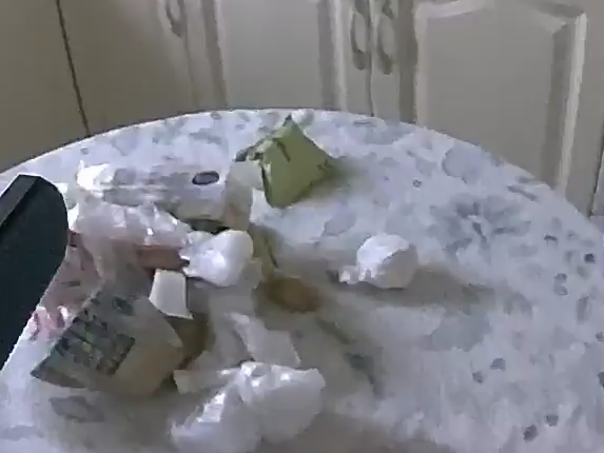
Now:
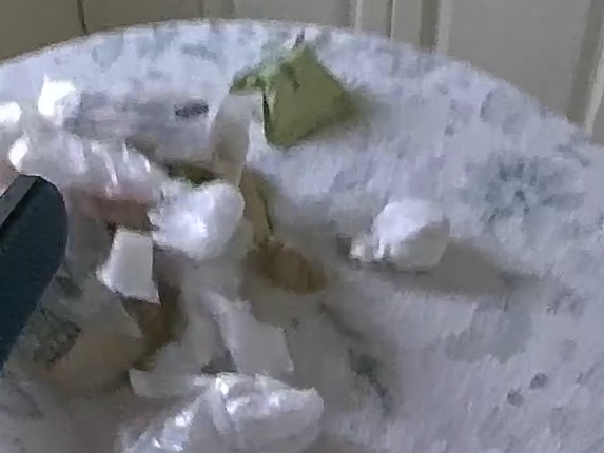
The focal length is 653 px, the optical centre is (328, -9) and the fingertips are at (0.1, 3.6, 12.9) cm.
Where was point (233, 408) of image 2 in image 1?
[256, 383]
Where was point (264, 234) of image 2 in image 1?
[270, 269]
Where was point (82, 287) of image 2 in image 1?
[133, 305]
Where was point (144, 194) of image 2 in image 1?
[175, 241]
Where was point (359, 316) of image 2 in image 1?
[350, 326]
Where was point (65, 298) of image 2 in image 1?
[120, 314]
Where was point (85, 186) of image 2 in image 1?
[126, 239]
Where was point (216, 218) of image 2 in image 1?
[232, 253]
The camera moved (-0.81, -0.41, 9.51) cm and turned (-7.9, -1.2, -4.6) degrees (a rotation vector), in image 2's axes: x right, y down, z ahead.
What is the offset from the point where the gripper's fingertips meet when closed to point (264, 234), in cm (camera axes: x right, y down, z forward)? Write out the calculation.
Same point in image 1: (270, 269)
Lens distortion: too large to triangulate
Estimated depth ≈ 31.9 cm
Right of the camera ≈ -3.3 cm
Down from the camera ≈ 12.5 cm
Offset = (right, down, depth) − fingertips = (-3.3, 12.5, 31.9) − (0.1, 3.6, 12.9) = (-3.4, 8.9, 19.0) cm
Between the fingers? no
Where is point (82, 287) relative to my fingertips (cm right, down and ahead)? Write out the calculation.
Same point in image 1: (133, 305)
Lens distortion: too large to triangulate
Estimated depth ≈ 25.5 cm
Right of the camera ≈ -11.0 cm
Down from the camera ≈ 13.2 cm
Offset = (right, down, depth) − fingertips = (-11.0, 13.2, 25.5) − (0.1, 3.6, 12.9) = (-11.1, 9.6, 12.6) cm
Between the fingers? no
